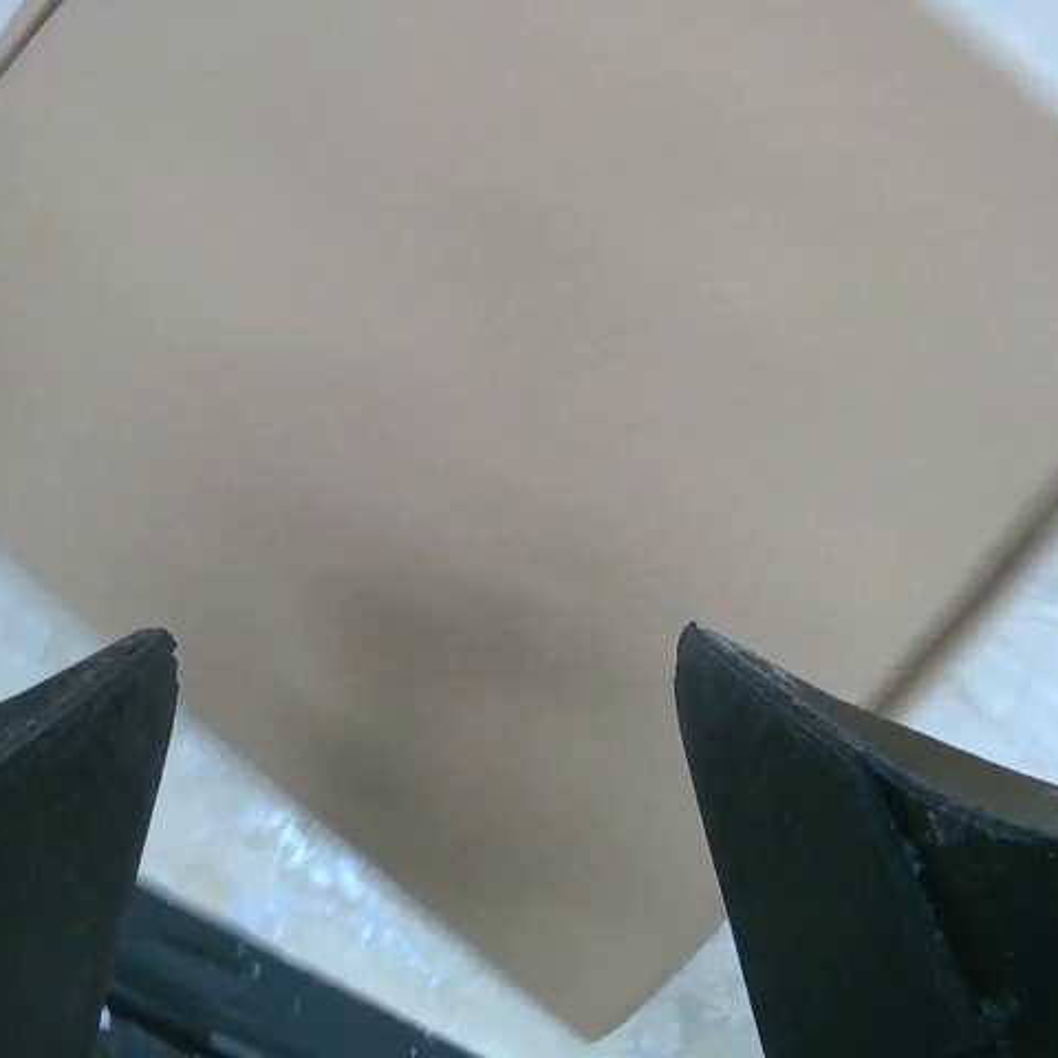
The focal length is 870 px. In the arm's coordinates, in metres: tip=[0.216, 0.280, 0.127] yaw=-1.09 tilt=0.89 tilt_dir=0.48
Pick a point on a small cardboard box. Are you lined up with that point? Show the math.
Small cardboard box: at (417, 353)
Spot straight below the gripper: (425, 621)
Offset right in the picture ≈ -0.003 m
Offset up in the picture ≈ 0.062 m
Picture right, in the arm's axes = (cos(yaw), sin(yaw)) = (cos(-1.09), sin(-1.09)) = (0.462, -0.887)
Picture up, in the arm's axes = (-sin(yaw), cos(yaw)) = (0.887, 0.462)
Move = offset right · picture right + offset up · picture up = -0.003 · (0.462, -0.887) + 0.062 · (0.887, 0.462) = (0.054, 0.031) m
Target = tip + move = (0.216, 0.280) + (0.054, 0.031) = (0.270, 0.311) m
Distance to move = √(0.054² + 0.031²) = 0.062 m
Lined up (within 0.02 m)? 0.062 ≥ 0.02, so no
